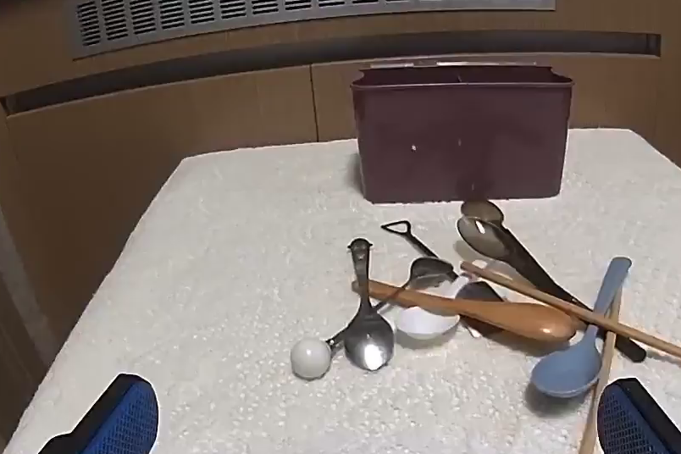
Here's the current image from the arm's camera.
Q1. If the wooden spoon at column 531, row 322 were slid to the dark red bin at column 441, row 130, which way would it move in the image, down or up?
Options: down | up
A1. up

Q2. As the camera sees it, how much left or right, up or down, and forward or back does the dark red bin at column 441, row 130 need to travel to get to the small white ball at column 310, row 356?
Options: left by 8.9 centimetres; up by 14.7 centimetres; back by 14.7 centimetres | right by 8.9 centimetres; up by 14.7 centimetres; back by 14.7 centimetres | right by 8.9 centimetres; down by 14.7 centimetres; back by 14.7 centimetres | left by 8.9 centimetres; down by 14.7 centimetres; back by 14.7 centimetres
A2. left by 8.9 centimetres; down by 14.7 centimetres; back by 14.7 centimetres

Q3. State whether the dark red bin at column 441, row 130 lies to the right or left of the blue spoon at column 564, row 375 as seen in the image.
Options: left | right
A3. left

Q4. Which horizontal direction in the frame leads the wooden spoon at column 531, row 322 to the metal spoon at column 366, row 337?
Options: right | left
A4. left

Q5. Is the dark red bin at column 441, row 130 too wide to go between the gripper's fingers at their full opening of 40 centimetres?
Options: No | Yes
A5. No

